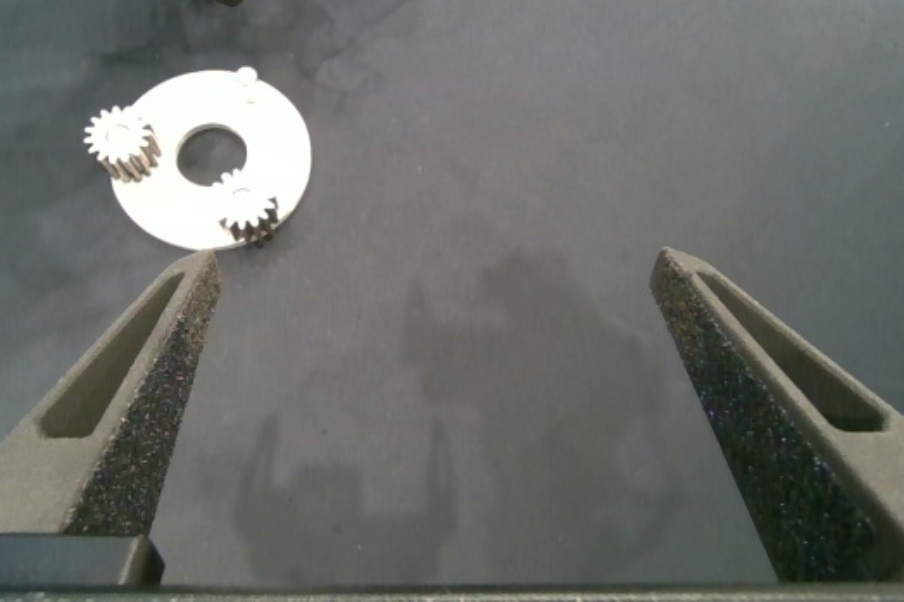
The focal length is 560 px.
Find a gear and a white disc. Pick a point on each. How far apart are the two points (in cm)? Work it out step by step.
Gear: at (121, 138), depth ≈ 37.2 cm
White disc: at (200, 100), depth ≈ 39.9 cm
Gap across the image ≈ 5.6 cm
Depth gap = 39.9 - 37.2 = 2.7 cm
Total distance = √(gap across the image² + depth gap²) = √(5.6² + 2.7²) = 6.2 cm
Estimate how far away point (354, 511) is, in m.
0.342
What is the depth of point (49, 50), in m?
0.414
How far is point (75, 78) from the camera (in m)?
0.409
